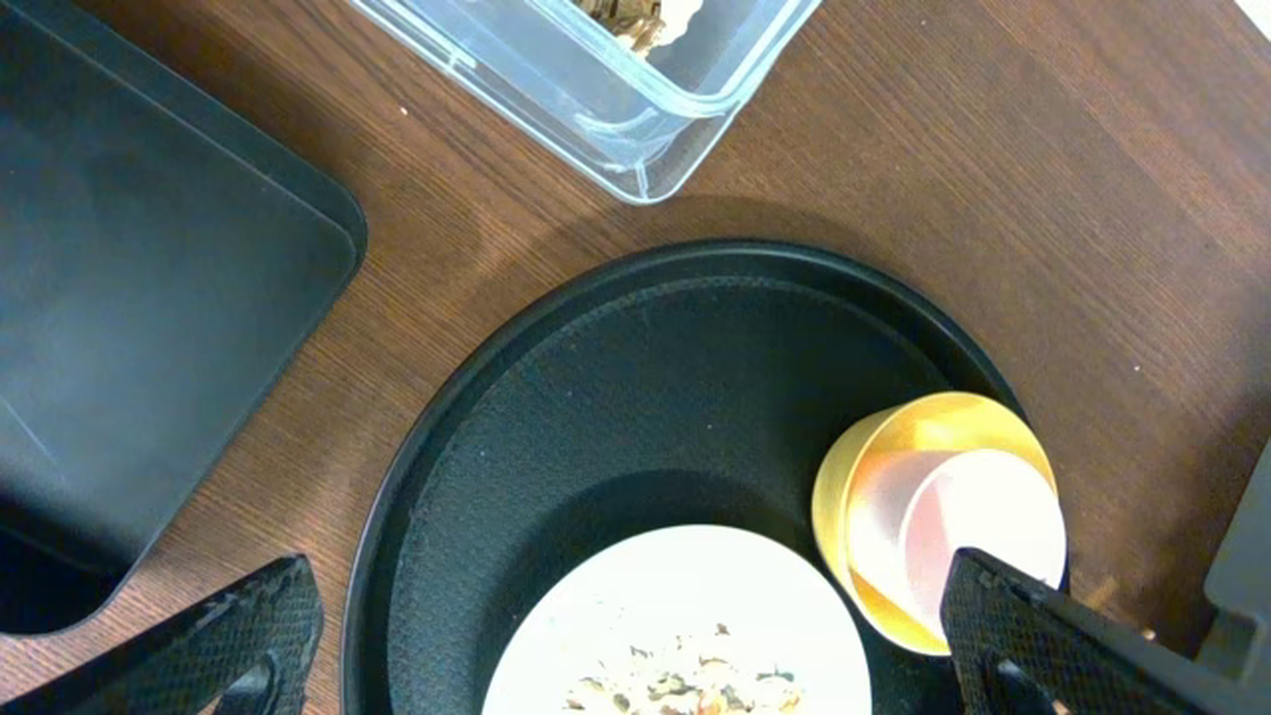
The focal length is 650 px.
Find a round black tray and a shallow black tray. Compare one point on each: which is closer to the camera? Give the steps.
Round black tray: at (650, 406), depth ≈ 30.9 cm
Shallow black tray: at (183, 239), depth ≈ 26.0 cm
Depths: 26.0 < 30.9
Answer: shallow black tray
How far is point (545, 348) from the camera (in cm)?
29.6
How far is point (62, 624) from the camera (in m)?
0.237
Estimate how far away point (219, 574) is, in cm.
26.2
